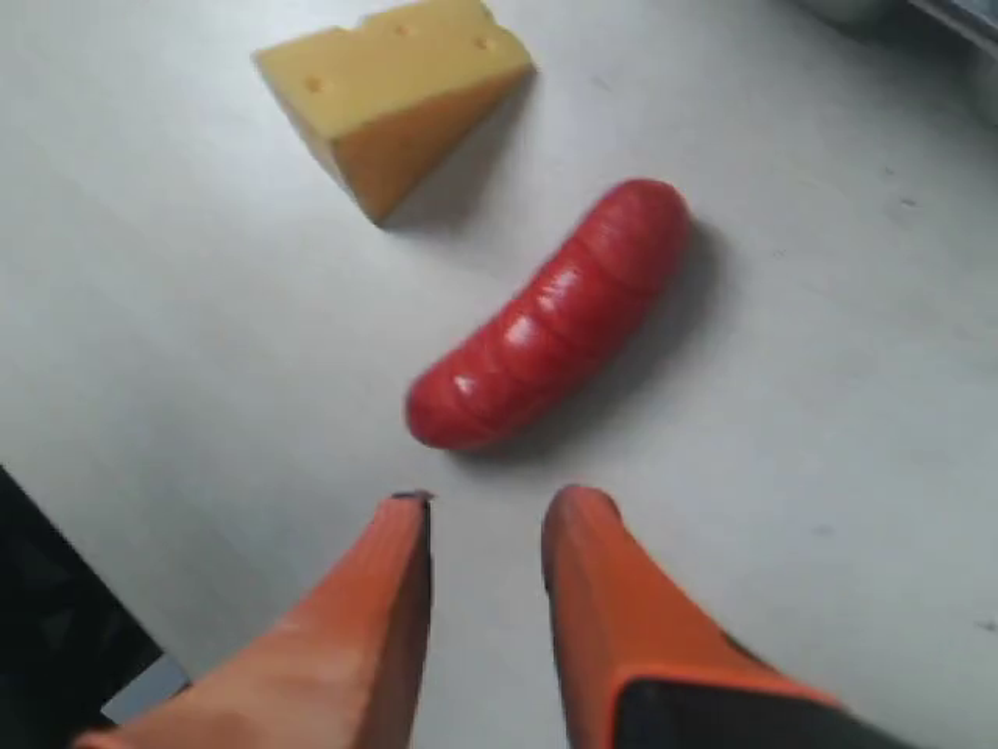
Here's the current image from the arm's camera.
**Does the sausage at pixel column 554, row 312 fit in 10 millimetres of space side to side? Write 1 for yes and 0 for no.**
0

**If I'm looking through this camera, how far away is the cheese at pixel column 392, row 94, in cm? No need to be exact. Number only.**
20

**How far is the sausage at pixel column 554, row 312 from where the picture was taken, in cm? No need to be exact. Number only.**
19

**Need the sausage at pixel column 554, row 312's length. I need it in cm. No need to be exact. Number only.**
9

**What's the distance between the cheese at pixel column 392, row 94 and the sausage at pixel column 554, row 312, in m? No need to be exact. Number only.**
0.07

